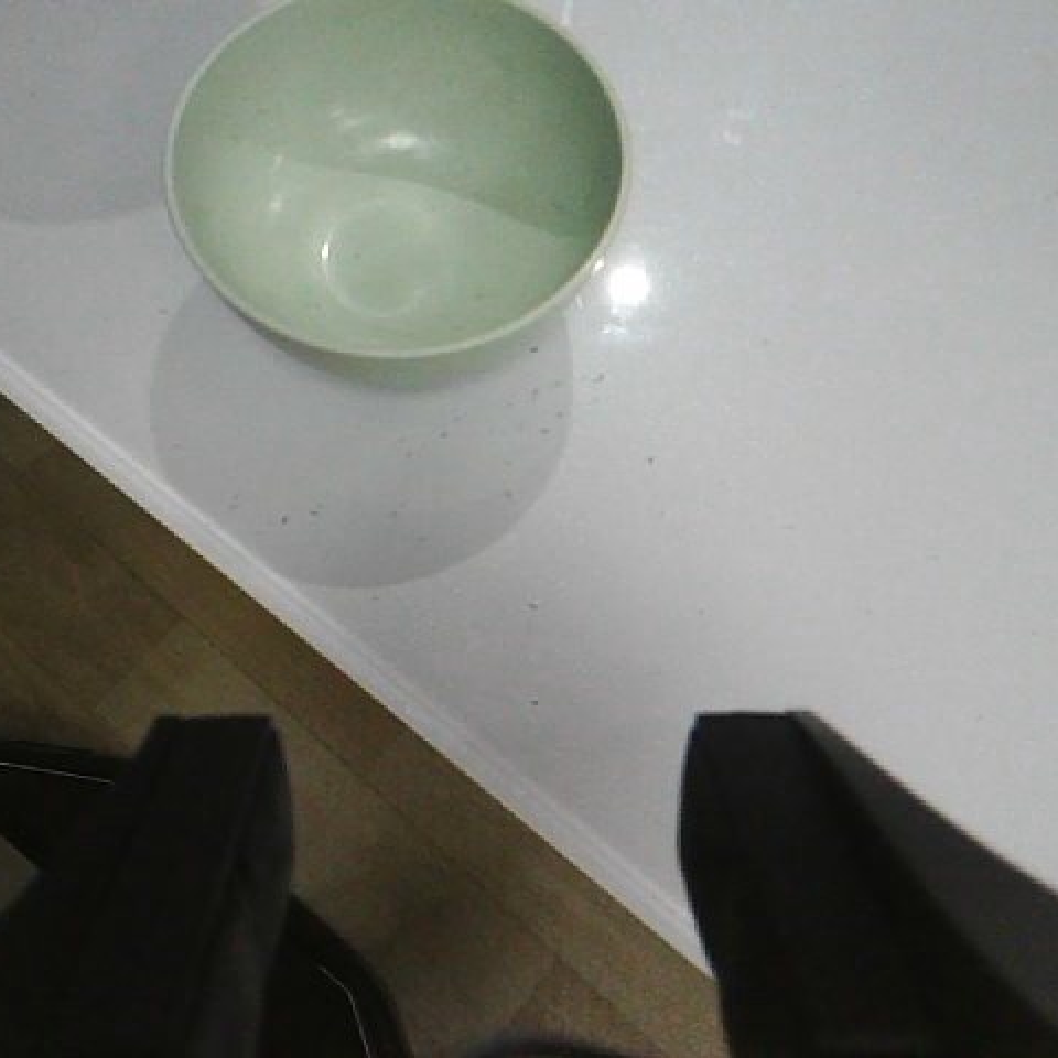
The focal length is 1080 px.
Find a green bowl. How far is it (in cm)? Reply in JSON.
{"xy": [395, 170], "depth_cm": 37.4}
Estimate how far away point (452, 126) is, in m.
0.362
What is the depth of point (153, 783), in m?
0.097
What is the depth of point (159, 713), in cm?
111.8
